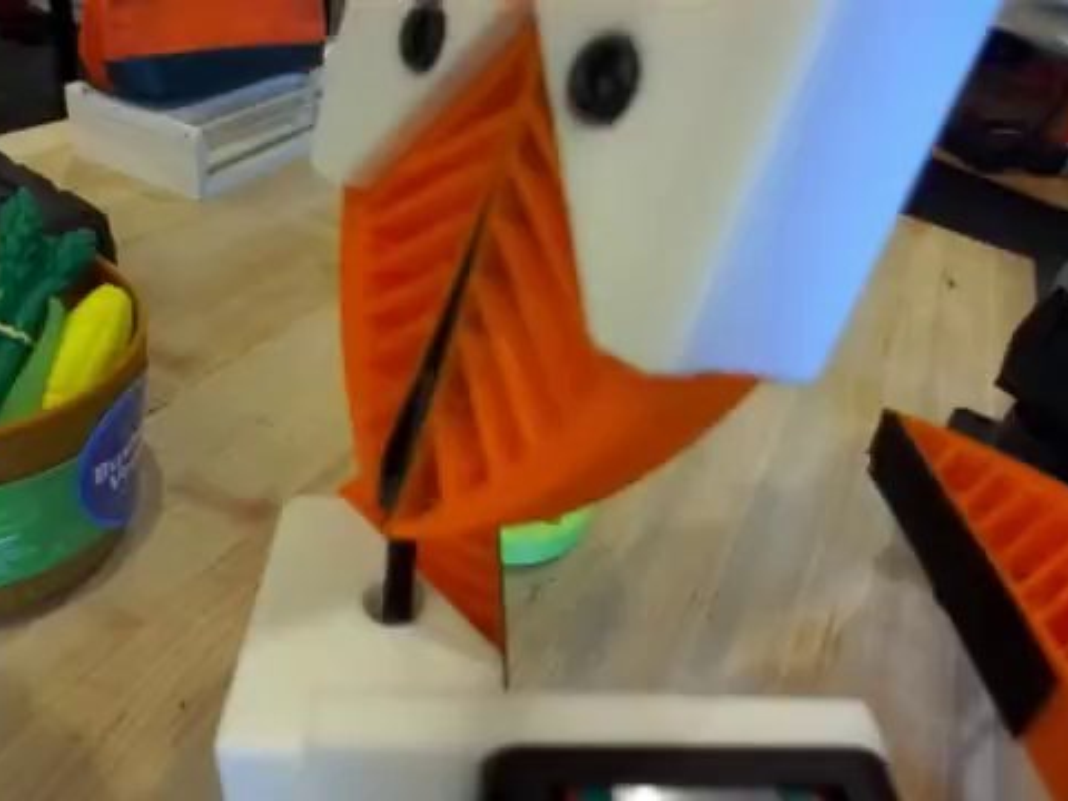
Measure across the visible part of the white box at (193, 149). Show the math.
True size ≈ 7.0 cm
Opposite edges: (192, 102), (196, 200)
Apparent size = sqrt((196 - 192)^2 + (200 - 102)^2) = 98 px
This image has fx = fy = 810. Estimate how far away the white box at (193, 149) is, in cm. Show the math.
Distance = focal length * true size / apparent size = 810 * 7.0 / 98 = 57.9 cm
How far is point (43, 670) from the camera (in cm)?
29.0
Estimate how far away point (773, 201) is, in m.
0.09
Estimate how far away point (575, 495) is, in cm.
12.6
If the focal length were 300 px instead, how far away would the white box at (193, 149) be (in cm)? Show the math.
Distance = focal length * true size / apparent size = 300 * 7.0 / 98 = 21.4 cm
